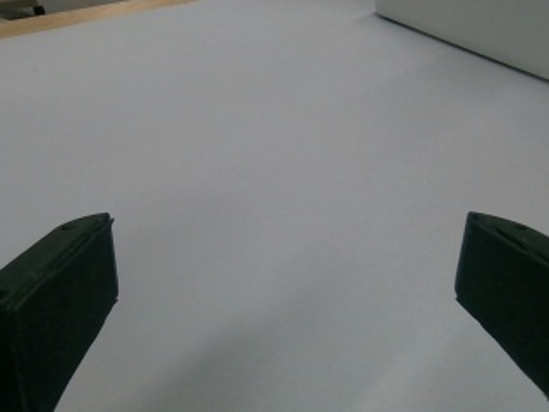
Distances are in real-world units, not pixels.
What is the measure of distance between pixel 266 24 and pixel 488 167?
0.249 metres

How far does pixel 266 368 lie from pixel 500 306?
84 millimetres

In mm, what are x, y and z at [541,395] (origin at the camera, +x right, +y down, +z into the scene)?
(99, 71, 145)

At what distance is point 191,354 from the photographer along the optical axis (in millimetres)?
138

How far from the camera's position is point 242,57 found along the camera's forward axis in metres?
0.318

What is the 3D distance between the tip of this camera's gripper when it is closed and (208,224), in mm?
78

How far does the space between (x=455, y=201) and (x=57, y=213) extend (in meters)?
0.213

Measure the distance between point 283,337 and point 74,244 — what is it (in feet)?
0.322

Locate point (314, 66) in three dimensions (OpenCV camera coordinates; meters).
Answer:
(0.033, -0.119, 0.319)

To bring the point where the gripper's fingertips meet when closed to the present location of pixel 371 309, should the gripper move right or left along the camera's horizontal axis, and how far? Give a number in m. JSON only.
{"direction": "right", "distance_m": 0.040}

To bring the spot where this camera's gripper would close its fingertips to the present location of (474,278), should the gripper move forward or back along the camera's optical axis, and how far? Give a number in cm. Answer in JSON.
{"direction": "back", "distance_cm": 2.2}

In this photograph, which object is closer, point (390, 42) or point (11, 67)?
point (11, 67)

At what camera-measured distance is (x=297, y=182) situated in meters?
0.212

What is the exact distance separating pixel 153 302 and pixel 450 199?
0.554ft

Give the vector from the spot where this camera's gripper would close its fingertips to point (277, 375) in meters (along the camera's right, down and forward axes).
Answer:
(0.000, 0.055, 0.023)

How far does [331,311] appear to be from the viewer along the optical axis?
6.24 inches

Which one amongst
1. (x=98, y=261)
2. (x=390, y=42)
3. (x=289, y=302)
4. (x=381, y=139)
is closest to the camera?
(x=98, y=261)

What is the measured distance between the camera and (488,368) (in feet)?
0.491

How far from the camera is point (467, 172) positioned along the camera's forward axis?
0.237m

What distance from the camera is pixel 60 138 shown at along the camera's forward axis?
0.710ft

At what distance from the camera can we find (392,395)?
13.7 cm

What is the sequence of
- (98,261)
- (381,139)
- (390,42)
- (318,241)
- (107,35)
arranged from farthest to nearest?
(390,42)
(107,35)
(381,139)
(318,241)
(98,261)

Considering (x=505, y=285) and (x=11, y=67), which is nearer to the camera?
(x=505, y=285)

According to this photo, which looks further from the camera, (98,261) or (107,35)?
(107,35)

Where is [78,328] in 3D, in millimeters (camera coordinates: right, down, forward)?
(-39, 24, 71)

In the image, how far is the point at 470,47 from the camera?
0.366 m

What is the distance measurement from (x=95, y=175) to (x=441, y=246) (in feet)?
0.609
